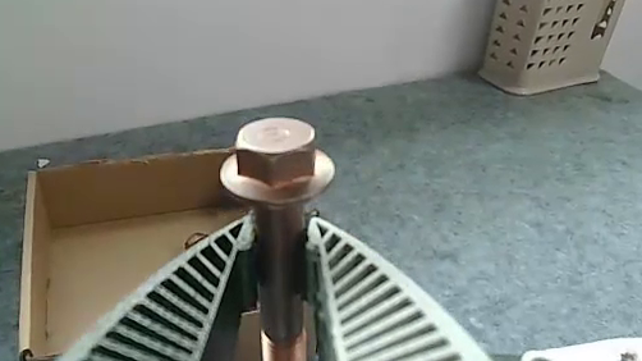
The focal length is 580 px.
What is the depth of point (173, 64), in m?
0.508
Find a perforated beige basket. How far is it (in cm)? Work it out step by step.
Pixel: (559, 1)
Edges: (498, 1), (614, 26)
Span in the image = sqrt((614 - 498)^2 + (26 - 1)^2) = 119 px
Physical span ≈ 12.3 cm
Distance from the camera = focal length * physical span / span in the image = 580 * 12.3 / 119 = 59.9 cm
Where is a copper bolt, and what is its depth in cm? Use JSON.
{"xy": [275, 170], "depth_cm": 11.0}
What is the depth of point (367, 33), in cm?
58.8
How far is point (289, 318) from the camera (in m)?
0.131
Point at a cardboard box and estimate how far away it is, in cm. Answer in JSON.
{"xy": [105, 222], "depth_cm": 40.5}
